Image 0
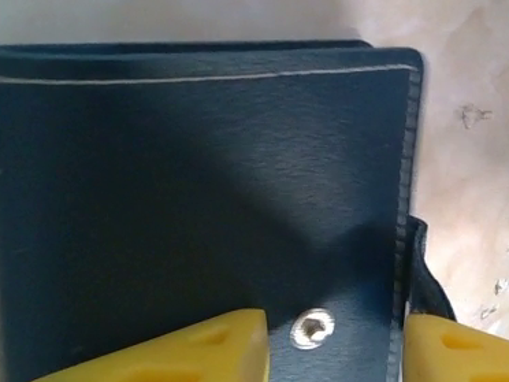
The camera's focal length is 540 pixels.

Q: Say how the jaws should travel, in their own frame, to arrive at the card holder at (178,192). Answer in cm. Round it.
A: Expressed in the hand's own frame, the displacement to the card holder at (178,192) is 2 cm left, 3 cm up and 0 cm forward.
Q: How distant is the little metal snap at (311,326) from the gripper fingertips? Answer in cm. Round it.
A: Straight-line range from the fingertips to the little metal snap at (311,326): 1 cm.
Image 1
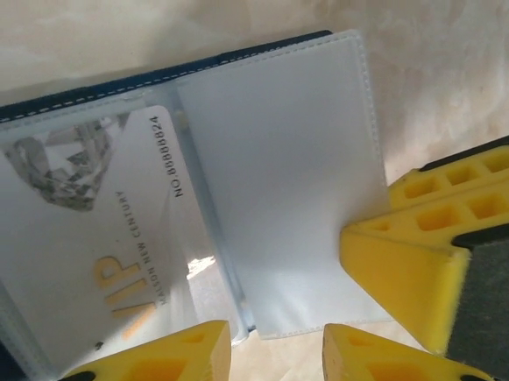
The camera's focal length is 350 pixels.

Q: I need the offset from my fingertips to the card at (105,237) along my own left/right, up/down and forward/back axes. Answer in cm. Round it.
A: The hand-frame displacement from the fingertips to the card at (105,237) is 5 cm left, 2 cm up and 1 cm forward.
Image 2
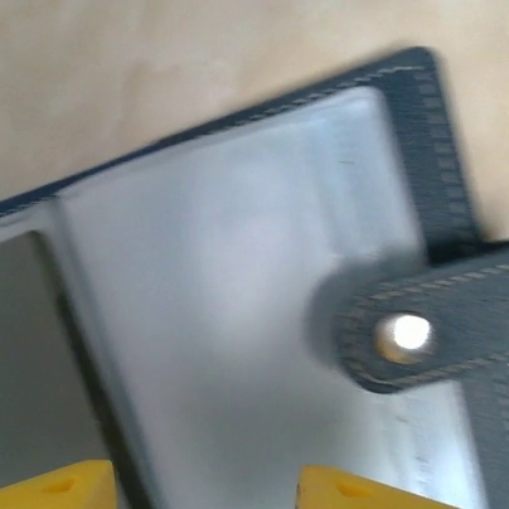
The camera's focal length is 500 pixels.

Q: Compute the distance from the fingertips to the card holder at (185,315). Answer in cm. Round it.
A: From the fingertips, the distance to the card holder at (185,315) comes to 4 cm.
